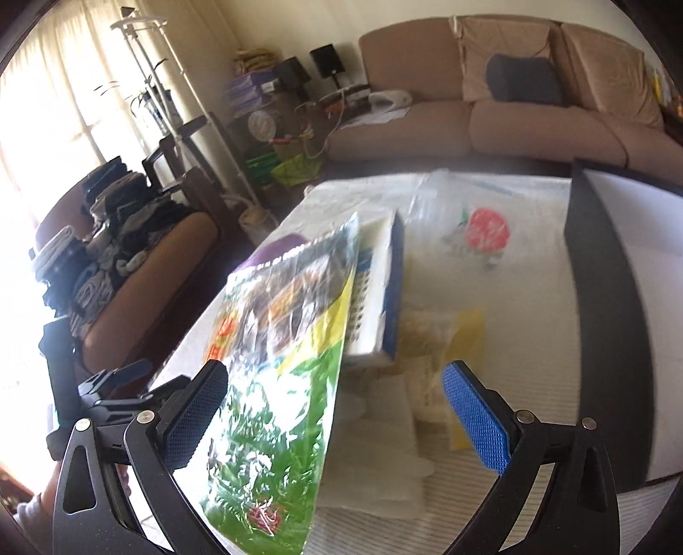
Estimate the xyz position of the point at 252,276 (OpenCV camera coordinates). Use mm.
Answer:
(-99, -9, 309)

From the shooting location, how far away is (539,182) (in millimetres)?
325

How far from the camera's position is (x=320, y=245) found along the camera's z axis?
0.250 meters

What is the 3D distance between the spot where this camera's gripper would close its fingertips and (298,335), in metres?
0.073

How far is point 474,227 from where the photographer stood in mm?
239

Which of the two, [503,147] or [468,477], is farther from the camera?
[503,147]

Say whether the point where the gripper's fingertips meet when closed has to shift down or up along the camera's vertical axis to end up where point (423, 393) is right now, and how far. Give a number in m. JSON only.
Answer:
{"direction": "down", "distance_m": 0.043}

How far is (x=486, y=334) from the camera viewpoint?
0.231 metres

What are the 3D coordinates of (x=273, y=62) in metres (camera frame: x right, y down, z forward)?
(-0.434, -1.575, 1.352)

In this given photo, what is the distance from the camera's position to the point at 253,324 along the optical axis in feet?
0.817

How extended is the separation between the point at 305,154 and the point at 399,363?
123.6 centimetres

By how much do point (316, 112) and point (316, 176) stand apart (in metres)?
0.356

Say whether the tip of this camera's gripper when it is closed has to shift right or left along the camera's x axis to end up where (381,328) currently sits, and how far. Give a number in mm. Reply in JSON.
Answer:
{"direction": "right", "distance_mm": 28}

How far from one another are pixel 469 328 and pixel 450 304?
0.086 m

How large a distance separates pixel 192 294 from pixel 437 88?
1445 millimetres

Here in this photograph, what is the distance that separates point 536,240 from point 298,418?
13.89 inches

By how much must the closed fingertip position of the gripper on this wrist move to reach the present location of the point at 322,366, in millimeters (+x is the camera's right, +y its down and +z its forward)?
(-9, 16, 34)

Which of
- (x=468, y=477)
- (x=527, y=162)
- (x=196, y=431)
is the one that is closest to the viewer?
(x=196, y=431)

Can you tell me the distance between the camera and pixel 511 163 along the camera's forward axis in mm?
691

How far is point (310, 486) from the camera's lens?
0.117 m

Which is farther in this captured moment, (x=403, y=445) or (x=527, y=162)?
(x=527, y=162)

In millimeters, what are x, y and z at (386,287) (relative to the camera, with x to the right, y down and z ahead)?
(35, 3, 175)

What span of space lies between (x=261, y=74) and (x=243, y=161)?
2.544ft

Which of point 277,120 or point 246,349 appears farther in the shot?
point 277,120

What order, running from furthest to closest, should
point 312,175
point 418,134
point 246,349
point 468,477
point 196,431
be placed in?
point 312,175 → point 418,134 → point 246,349 → point 468,477 → point 196,431

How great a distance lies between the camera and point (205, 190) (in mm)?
833

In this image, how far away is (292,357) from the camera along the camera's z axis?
0.186 m
